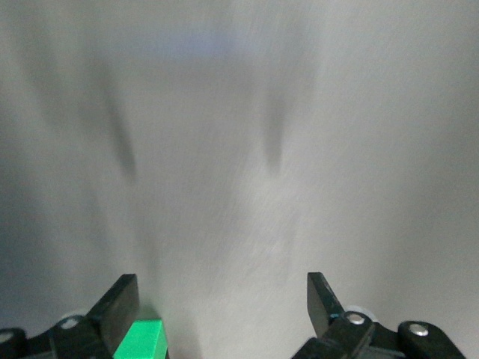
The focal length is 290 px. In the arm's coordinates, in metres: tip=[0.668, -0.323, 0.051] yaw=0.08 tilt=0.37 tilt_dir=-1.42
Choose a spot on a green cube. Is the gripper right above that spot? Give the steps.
Green cube: pixel (141, 341)
Where the gripper would land: (225, 241)
Gap right in the image ≈ -0.066 m
Gap up in the image ≈ -0.074 m
Image right, in the arm's axes = (cos(yaw), sin(yaw)) = (cos(0.08), sin(0.08)) = (0.997, 0.080)
Image up, in the arm's axes = (-sin(yaw), cos(yaw)) = (-0.080, 0.997)
Move = gap right × image right + gap up × image up = -0.066 × (0.997, 0.080) + (-0.074) × (-0.080, 0.997) = (-0.060, -0.079) m
New position = tip + move = (0.668, -0.323) + (-0.060, -0.079) = (0.608, -0.402) m
Length of the move = √((-0.060)² + (-0.079)²) = 0.099 m
Lined up (within 0.02 m)? 0.099 ≥ 0.02, so no
